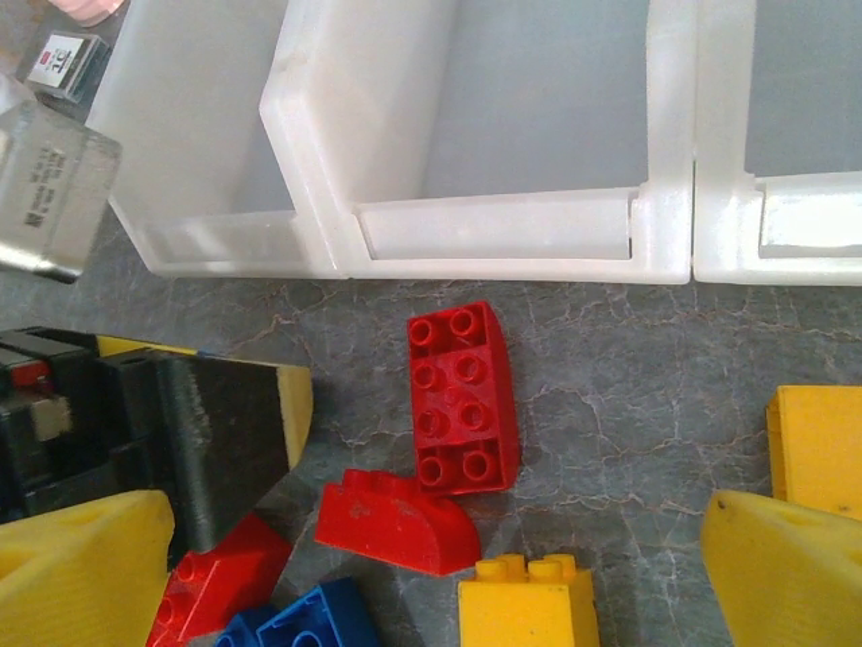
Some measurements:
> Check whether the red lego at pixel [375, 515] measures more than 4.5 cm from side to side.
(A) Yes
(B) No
B
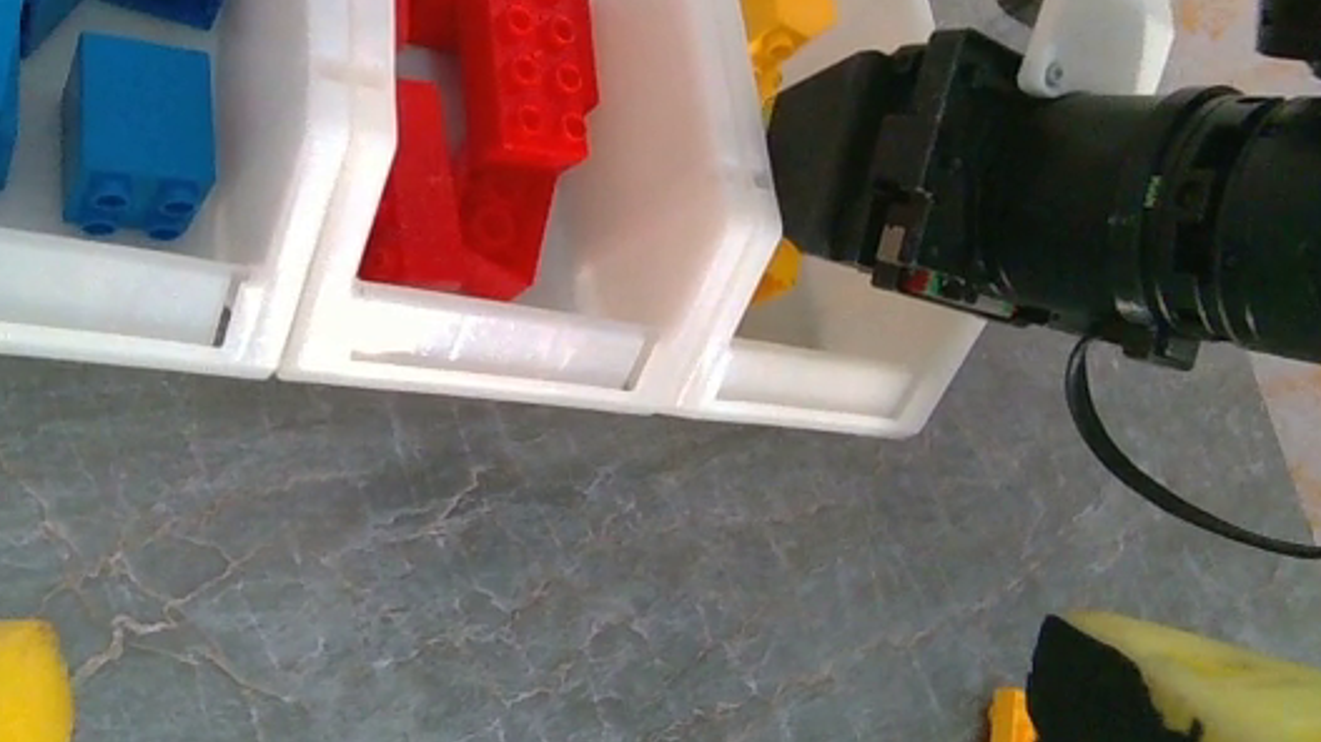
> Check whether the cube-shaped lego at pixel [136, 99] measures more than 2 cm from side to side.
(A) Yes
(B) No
A
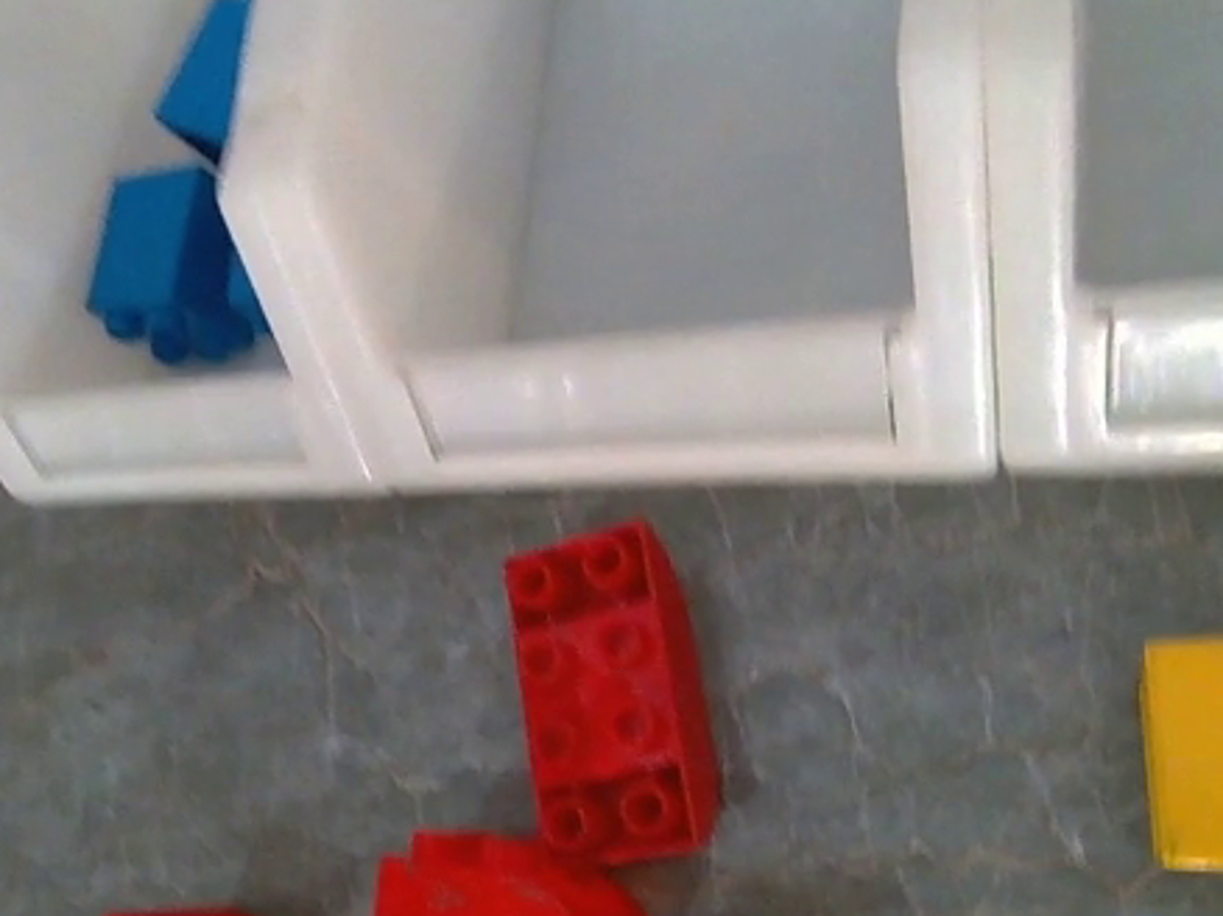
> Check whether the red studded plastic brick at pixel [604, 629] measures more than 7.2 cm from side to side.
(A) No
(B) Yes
A
